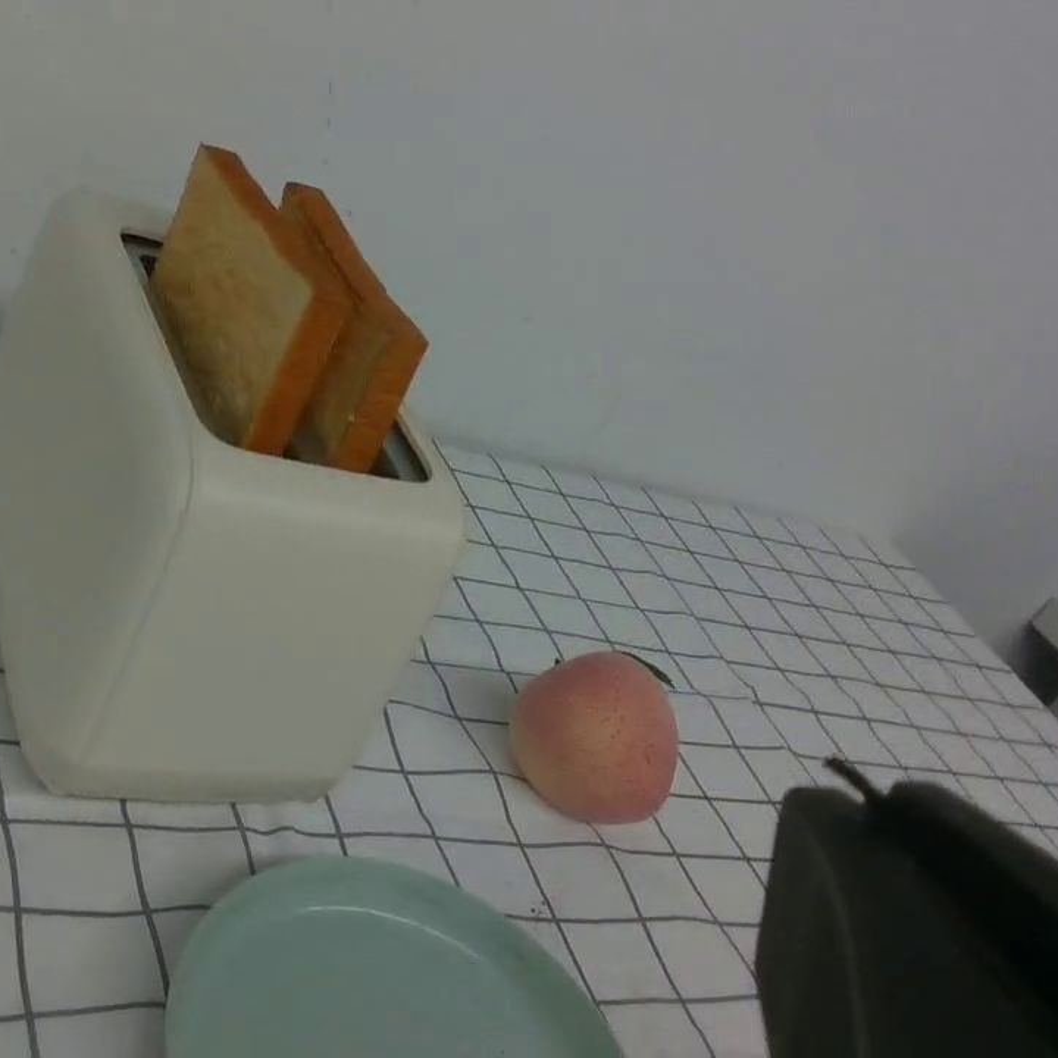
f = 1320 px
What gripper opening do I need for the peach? About 7.7 centimetres.
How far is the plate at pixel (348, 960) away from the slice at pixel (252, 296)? About 24.9 centimetres.
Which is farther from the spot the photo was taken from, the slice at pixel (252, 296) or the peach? The peach.
